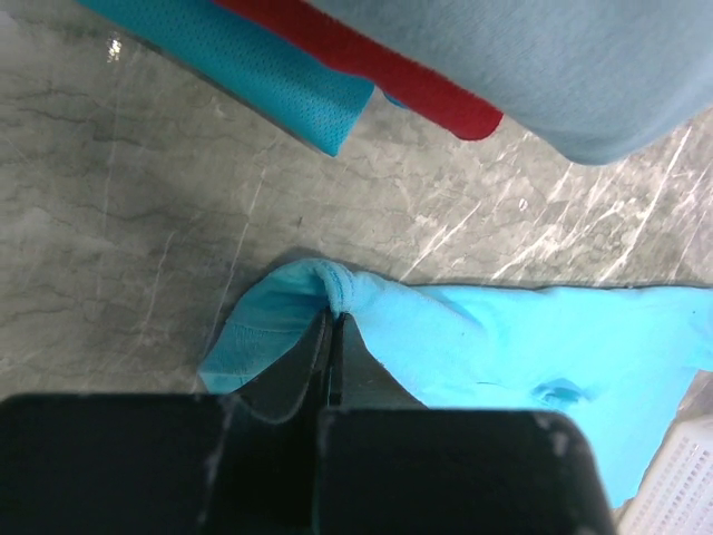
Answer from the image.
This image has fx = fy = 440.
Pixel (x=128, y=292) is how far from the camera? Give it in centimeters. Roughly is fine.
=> It's roughly 13 cm from the lens.
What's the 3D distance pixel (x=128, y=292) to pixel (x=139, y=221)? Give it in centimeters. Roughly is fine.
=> 2 cm or so.
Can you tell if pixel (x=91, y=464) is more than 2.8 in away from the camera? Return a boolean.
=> False
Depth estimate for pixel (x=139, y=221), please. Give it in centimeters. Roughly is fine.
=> 13 cm, roughly.
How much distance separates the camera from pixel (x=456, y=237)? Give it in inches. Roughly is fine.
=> The depth is 8 in.
